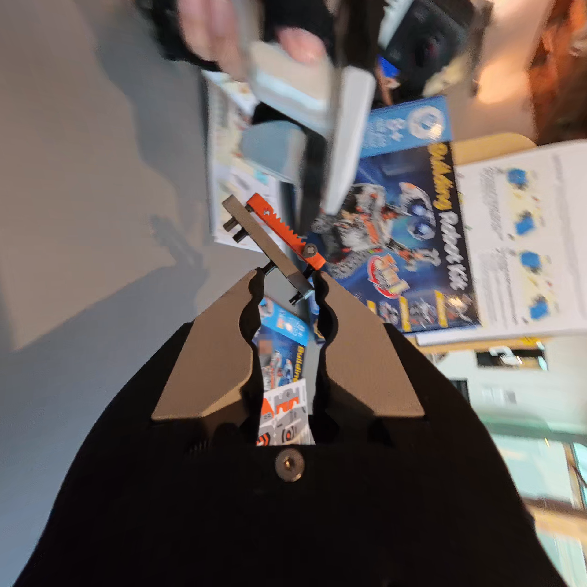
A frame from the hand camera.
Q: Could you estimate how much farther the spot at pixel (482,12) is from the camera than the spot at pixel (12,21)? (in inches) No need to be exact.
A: 158 inches
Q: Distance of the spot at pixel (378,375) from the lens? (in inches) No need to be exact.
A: 3 inches
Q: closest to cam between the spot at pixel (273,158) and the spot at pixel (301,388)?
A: The spot at pixel (273,158)
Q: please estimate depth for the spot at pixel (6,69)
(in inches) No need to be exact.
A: 5 inches
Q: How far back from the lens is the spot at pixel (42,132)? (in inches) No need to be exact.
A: 6 inches
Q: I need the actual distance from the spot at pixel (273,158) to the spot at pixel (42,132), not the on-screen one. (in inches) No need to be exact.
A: 5 inches
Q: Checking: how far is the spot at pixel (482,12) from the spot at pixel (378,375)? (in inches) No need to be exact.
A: 276 inches
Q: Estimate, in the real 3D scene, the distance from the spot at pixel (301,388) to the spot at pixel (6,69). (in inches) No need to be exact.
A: 15 inches
